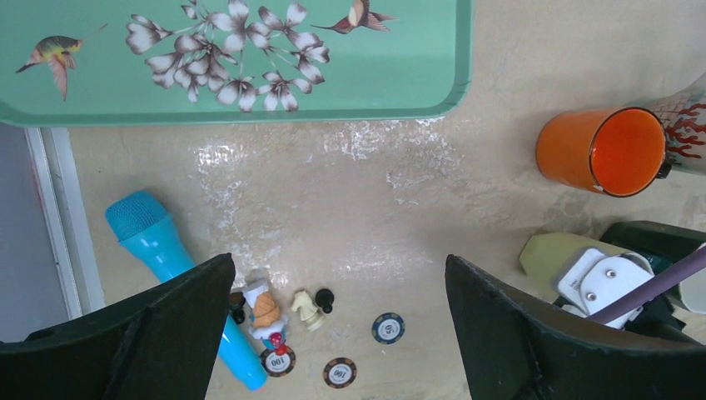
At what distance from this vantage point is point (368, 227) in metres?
0.40

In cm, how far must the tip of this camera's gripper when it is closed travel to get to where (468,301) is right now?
5.4

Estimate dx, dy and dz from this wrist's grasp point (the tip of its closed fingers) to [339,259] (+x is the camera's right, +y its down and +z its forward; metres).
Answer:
(-0.014, 0.038, 0.249)

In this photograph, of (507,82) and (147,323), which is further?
(507,82)

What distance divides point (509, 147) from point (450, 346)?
0.25m

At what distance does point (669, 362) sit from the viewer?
0.146 ft

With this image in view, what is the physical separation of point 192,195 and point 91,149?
0.10 meters

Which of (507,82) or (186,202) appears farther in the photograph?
(507,82)

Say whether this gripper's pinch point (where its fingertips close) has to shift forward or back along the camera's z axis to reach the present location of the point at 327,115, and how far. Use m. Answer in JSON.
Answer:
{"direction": "forward", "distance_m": 0.210}

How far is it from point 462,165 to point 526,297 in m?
0.32

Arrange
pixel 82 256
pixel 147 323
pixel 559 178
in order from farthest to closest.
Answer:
pixel 559 178
pixel 82 256
pixel 147 323

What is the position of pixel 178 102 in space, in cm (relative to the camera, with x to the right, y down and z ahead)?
(-16.9, -9.4, 33.3)

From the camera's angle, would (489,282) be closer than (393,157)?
Yes

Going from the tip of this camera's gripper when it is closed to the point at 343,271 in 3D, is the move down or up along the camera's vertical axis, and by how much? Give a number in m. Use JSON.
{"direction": "down", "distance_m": 0.052}

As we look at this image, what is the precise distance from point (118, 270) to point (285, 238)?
167mm

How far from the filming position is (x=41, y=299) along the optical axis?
0.35m

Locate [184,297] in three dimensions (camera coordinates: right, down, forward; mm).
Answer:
(-51, 28, 104)

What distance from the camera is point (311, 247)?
38.9 cm

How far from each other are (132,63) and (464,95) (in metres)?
0.32

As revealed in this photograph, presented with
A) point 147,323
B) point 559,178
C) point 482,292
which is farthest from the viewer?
point 559,178

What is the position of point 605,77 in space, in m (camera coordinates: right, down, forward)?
(0.293, -0.148, 0.419)

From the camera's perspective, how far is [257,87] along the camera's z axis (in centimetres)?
34.4

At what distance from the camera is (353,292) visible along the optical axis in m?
0.41

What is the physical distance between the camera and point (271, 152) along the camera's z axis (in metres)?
0.36

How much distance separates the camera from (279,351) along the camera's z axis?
37.1 centimetres

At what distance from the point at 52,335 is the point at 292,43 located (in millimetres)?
325

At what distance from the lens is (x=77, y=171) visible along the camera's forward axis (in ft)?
1.08
